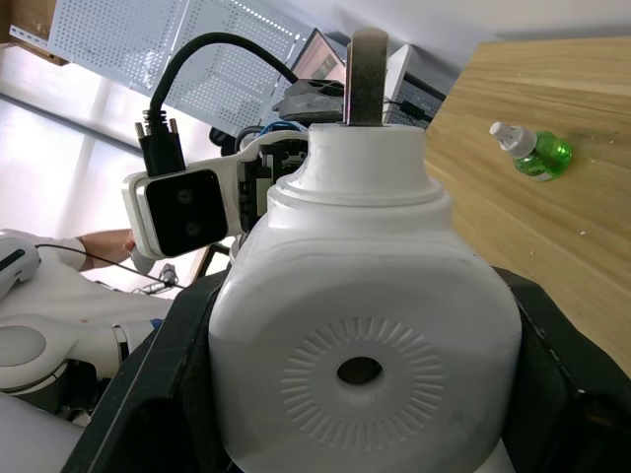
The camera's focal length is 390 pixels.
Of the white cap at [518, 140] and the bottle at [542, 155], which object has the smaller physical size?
The white cap.
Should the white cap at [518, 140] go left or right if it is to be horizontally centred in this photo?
Left.
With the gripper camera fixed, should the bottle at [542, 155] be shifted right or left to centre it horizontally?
Left.
